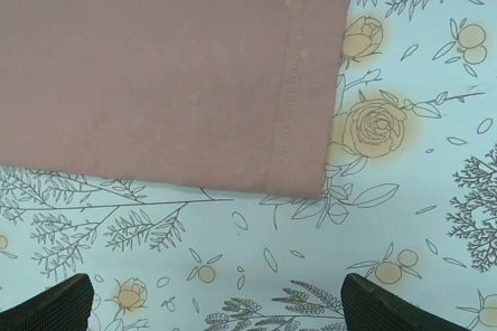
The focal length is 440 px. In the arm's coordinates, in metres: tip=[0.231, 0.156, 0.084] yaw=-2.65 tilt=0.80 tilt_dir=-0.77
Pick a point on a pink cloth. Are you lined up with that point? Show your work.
Pink cloth: at (183, 69)
Spot straight below the gripper: (262, 250)
Gap right in the image: about -0.040 m
Gap up in the image: about 0.090 m
Image right, in the arm's axes = (cos(yaw), sin(yaw)) = (cos(-2.65), sin(-2.65)) = (-0.882, -0.472)
Image up, in the arm's axes = (-sin(yaw), cos(yaw)) = (0.472, -0.882)
Move = gap right * image right + gap up * image up = -0.040 * (-0.882, -0.472) + 0.090 * (0.472, -0.882) = (0.078, -0.060) m
Target = tip + move = (0.231, 0.156) + (0.078, -0.060) = (0.309, 0.096) m
Length of the move = sqrt(0.078^2 + (-0.060)^2) = 0.098 m
Lined up (within 0.02 m)? 0.098 >= 0.02, so no
